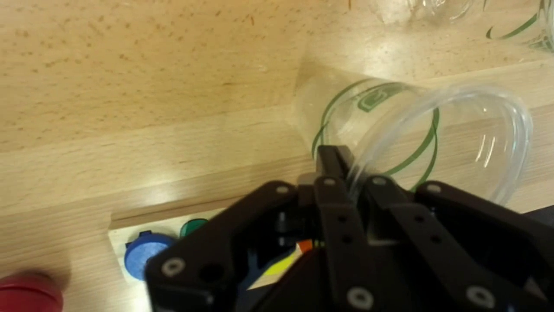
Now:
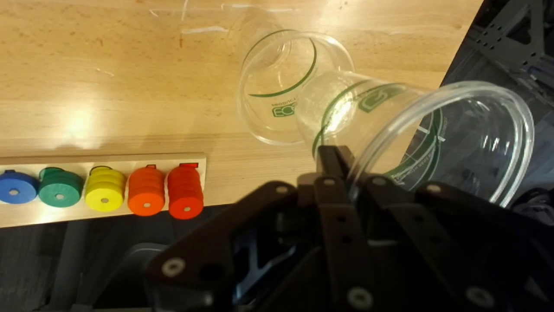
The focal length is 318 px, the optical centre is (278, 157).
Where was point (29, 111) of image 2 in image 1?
[166, 141]
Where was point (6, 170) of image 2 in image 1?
[141, 233]
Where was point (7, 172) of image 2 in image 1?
[142, 234]
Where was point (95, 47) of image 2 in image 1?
[246, 30]
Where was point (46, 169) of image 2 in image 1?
[189, 223]
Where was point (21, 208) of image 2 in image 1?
hidden
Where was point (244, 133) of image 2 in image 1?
[429, 131]
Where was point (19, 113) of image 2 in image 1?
[154, 146]
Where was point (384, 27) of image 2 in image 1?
out of view
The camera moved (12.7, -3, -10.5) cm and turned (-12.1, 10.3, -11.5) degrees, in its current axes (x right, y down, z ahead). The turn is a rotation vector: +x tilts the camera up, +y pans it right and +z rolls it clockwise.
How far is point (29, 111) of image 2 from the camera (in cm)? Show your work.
Same point in image 1: (166, 141)
Lens distortion: small
Without the rotation = (166, 141) rotated by (12.1, -10.3, 11.5) degrees = (104, 36)
Shift in x = 104 - 29 = 75 px
Pixels from centre = 104 - 278 = -174 px
Depth = (focal length · move right - pixels from centre · move ahead) / shift = (318 · 12.7 - (-174) · (-10.5)) / 75 = (4038.6 - 1827) / 75 = 2211.6 / 75 = 29.5 cm
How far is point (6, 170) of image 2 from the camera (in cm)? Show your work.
Same point in image 1: (141, 233)
Lens distortion: small
Without the rotation = (141, 233) rotated by (12.1, -10.3, 11.5) degrees = (63, 132)
Shift in x = 63 - 6 = 57 px
Pixels from centre = 63 - 278 = -215 px
Depth = (focal length · move right - pixels from centre · move ahead) / shift = (318 · 12.7 - (-215) · (-10.5)) / 57 = (4038.6 - 2257.5) / 57 = 1781.1 / 57 = 31.2 cm
